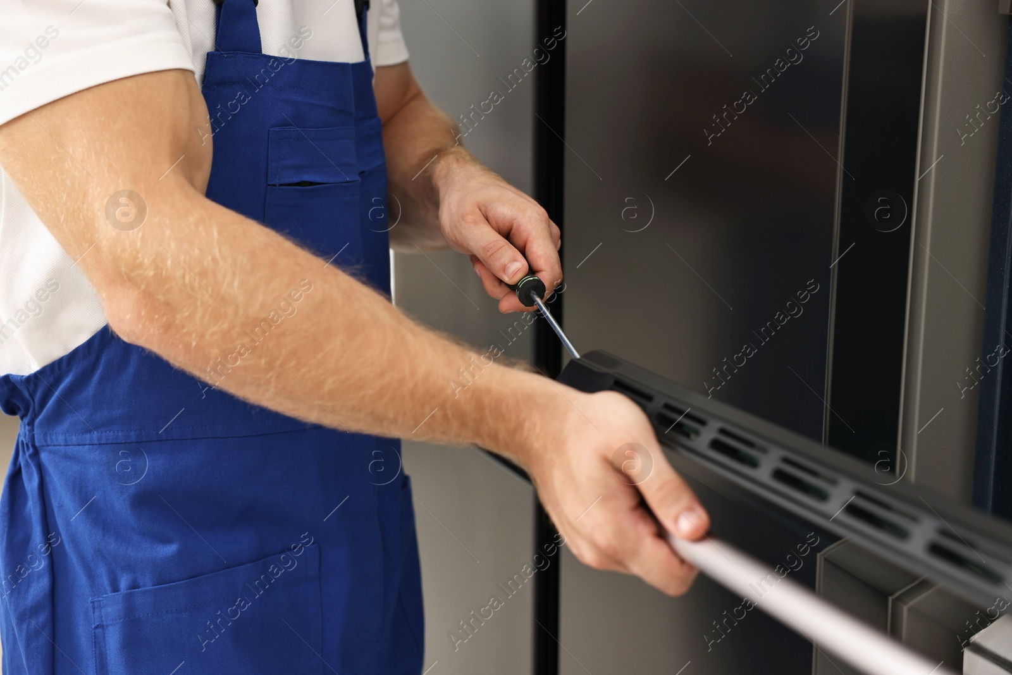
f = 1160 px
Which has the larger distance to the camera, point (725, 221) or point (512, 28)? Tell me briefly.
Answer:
Point (512, 28) is further.
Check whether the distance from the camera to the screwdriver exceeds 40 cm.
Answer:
yes
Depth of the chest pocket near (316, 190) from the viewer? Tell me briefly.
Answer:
It's roughly 101.3 cm from the lens.
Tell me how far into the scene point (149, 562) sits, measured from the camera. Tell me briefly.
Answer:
The depth is 94.4 cm.
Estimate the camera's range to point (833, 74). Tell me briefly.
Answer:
89.5 cm from the camera.
